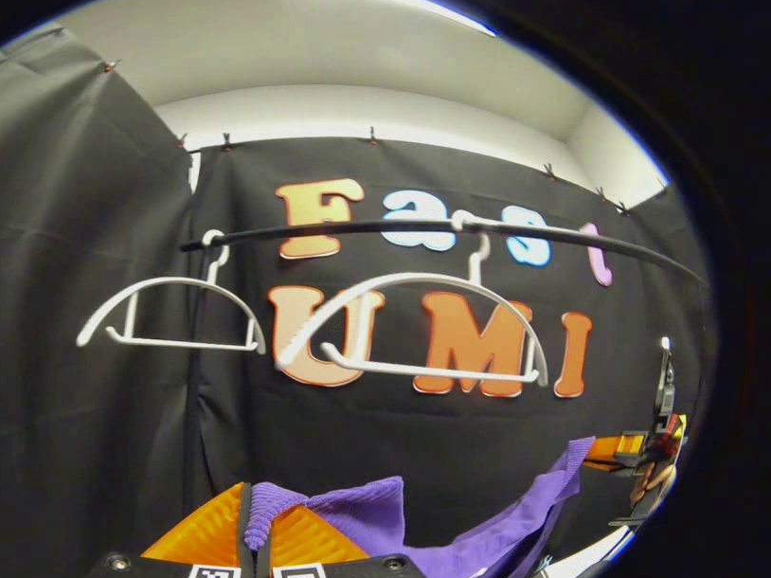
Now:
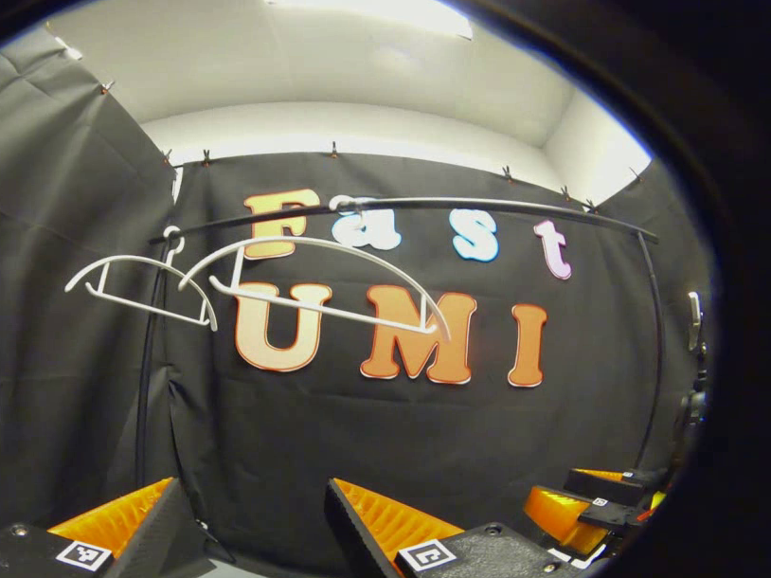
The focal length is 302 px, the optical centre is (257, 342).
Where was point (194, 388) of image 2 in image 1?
[224, 401]
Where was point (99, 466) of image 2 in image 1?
[132, 492]
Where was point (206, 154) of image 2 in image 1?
[226, 138]
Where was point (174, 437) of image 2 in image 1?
[205, 453]
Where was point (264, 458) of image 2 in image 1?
[306, 475]
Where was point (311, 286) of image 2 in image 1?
[360, 292]
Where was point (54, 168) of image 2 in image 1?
[54, 154]
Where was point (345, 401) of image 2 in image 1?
[393, 416]
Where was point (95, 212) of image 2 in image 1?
[107, 206]
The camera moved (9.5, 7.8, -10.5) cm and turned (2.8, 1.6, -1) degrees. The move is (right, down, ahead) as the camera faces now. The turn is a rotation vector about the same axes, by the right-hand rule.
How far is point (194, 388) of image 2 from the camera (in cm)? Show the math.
Match in image 1: (224, 401)
Lens distortion: too large to triangulate
Depth by eye ≈ 101.9 cm
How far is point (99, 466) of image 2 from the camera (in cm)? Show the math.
Match in image 1: (132, 492)
Lens distortion: too large to triangulate
Depth by eye ≈ 70.4 cm
